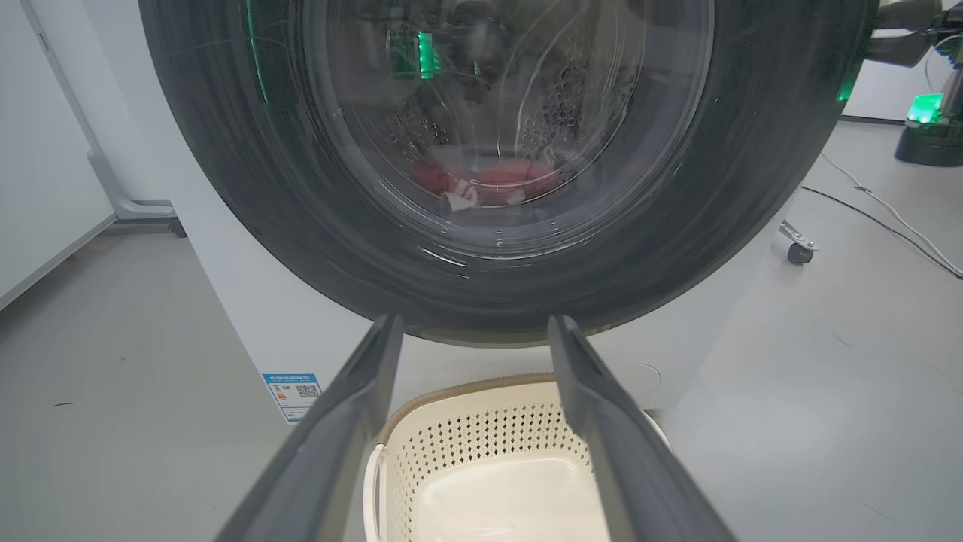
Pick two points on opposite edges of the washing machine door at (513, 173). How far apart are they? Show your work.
Actual span ≈ 44.6 cm
Endpoints: (205, 173), (806, 173)
Span in the image = 806 - 205 = 601 px
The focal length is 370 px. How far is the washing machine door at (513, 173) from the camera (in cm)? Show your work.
Distance = focal length × actual span / span in the image = 370 × 44.6 / 601 = 27.5 cm
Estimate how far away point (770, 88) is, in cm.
24.7
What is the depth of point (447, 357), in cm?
42.2
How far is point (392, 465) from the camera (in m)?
0.367
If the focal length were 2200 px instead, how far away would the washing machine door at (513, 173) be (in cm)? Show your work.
Distance = focal length × actual span / span in the image = 2200 × 44.6 / 601 = 163.3 cm
